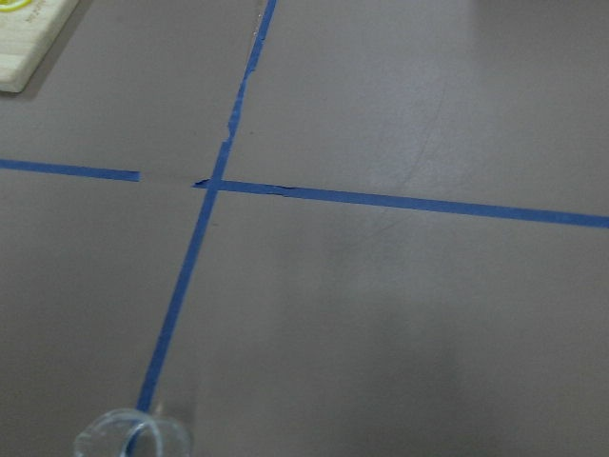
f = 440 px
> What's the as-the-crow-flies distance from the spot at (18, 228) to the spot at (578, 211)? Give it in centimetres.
46.4 centimetres.
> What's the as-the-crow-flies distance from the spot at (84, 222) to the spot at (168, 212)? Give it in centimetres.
7.5 centimetres.
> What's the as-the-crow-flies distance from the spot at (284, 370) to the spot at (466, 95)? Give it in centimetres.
28.7 centimetres.
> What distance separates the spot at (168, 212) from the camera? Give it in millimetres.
376 millimetres.
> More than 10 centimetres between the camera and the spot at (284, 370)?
Yes.
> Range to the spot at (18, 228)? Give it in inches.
15.1 inches.
